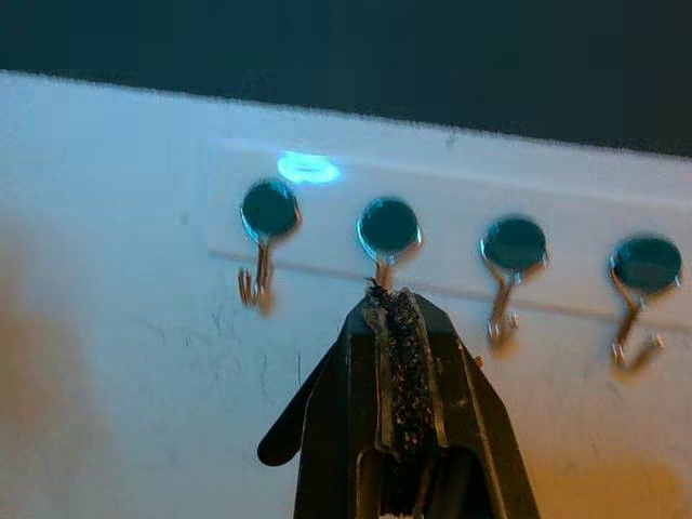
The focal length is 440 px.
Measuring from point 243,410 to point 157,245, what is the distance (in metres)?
0.069

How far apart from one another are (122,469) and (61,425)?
0.029 meters

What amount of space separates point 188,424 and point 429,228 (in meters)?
0.114

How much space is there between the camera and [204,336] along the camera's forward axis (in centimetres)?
16.2

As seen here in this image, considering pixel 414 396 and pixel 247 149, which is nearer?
pixel 414 396

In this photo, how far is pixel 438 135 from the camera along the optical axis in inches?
5.81

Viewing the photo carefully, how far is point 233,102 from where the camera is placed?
154 mm

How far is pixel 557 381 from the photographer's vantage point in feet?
0.485

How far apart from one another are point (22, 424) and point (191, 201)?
0.109m

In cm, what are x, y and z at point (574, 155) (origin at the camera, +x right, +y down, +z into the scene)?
(7.6, -3.3, 14.5)

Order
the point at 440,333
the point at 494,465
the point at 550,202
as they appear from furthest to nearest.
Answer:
the point at 550,202
the point at 440,333
the point at 494,465

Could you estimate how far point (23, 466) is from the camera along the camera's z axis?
16.8 cm

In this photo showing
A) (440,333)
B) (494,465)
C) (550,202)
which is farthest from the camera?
(550,202)

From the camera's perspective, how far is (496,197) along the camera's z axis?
147 millimetres

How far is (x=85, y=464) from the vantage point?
0.167m

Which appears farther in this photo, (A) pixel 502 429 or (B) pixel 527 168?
(B) pixel 527 168

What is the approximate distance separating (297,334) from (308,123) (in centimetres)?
7.4

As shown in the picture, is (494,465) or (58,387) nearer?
(494,465)

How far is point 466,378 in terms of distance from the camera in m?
0.078

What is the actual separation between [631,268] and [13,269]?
0.224 metres

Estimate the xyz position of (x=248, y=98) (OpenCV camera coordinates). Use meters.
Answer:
(-0.035, -0.055, 0.155)

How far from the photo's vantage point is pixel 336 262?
15.4 centimetres

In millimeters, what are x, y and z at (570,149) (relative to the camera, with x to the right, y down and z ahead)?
(74, -35, 145)
